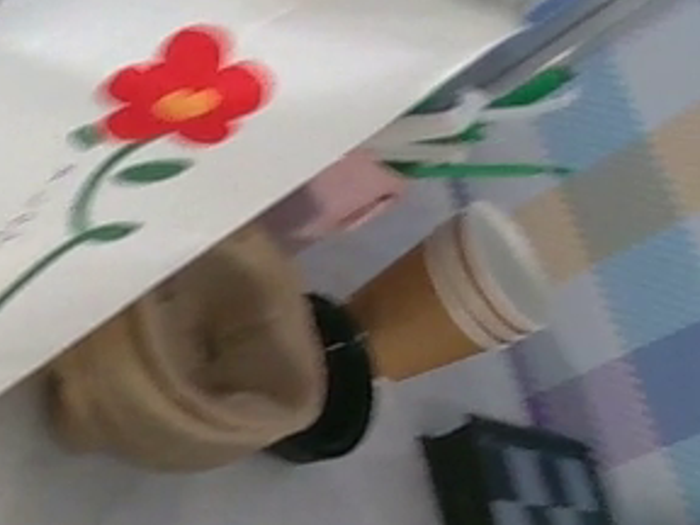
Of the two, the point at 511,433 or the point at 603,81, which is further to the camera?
the point at 603,81

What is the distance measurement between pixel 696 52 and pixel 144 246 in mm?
701

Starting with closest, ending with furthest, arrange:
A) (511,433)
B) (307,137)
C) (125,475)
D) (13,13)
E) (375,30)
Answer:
(13,13), (375,30), (307,137), (125,475), (511,433)

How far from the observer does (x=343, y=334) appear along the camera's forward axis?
54.3 cm

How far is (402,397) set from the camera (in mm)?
653

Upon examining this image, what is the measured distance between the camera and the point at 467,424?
2.042 feet

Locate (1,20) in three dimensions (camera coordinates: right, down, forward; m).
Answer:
(-0.068, -0.047, 0.190)

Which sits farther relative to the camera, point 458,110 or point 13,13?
point 458,110

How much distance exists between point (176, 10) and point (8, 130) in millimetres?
51

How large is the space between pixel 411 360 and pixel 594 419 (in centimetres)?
30.7

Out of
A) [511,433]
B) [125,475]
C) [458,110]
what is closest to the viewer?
[125,475]

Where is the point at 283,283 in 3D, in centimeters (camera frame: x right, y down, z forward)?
(-3.1, 1.0, 43.9)

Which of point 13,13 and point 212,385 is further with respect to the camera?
point 212,385

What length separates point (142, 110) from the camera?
0.228m

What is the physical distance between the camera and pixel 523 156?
3.088ft

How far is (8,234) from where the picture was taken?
0.256 meters

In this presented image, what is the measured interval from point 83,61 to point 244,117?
1.83 inches

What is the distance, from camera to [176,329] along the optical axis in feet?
1.379

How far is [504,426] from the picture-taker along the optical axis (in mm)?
657

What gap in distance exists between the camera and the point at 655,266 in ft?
2.756

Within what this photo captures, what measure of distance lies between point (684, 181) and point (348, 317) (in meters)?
0.428

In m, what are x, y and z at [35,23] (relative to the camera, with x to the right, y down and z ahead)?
(-0.062, -0.047, 0.193)
